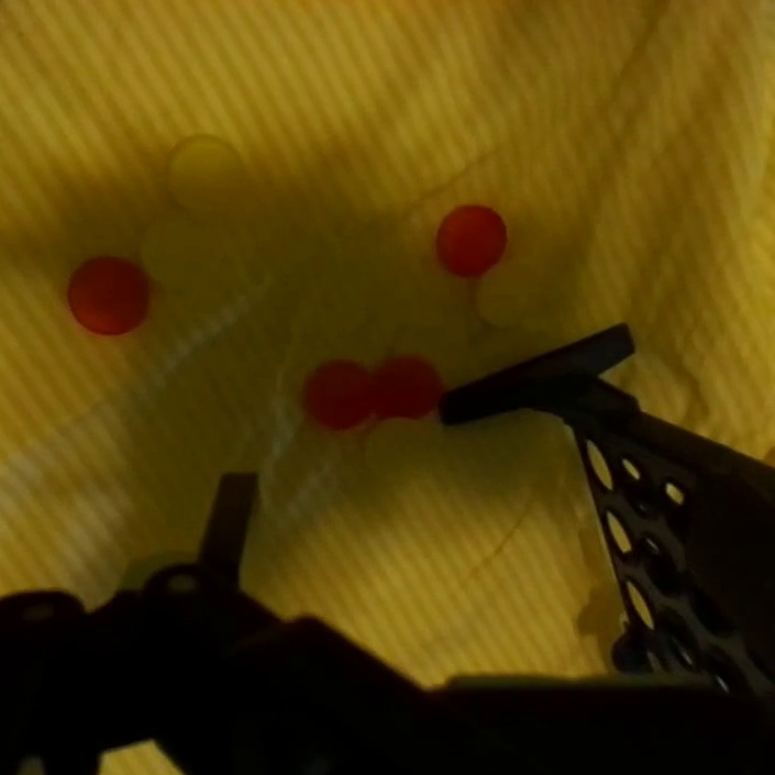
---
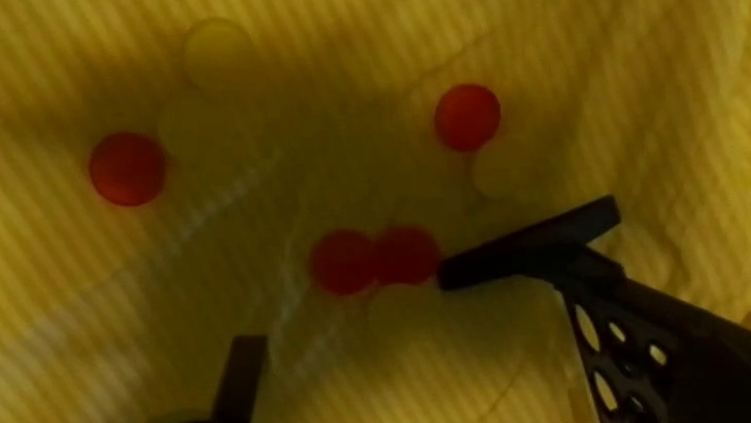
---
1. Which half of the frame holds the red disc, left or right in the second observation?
Left
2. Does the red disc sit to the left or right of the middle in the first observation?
Left
